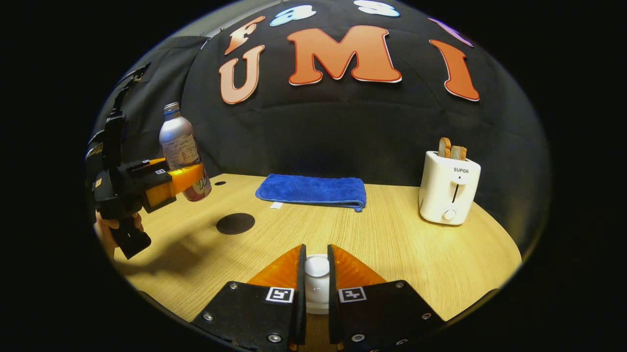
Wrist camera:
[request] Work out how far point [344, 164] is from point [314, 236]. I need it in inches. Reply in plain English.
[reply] Looks like 13.4 inches.
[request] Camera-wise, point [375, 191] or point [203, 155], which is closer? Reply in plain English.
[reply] Closer: point [375, 191]
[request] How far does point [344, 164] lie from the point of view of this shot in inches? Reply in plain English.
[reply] 21.4 inches from the camera.
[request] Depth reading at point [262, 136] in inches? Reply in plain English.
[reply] Its depth is about 23.3 inches.
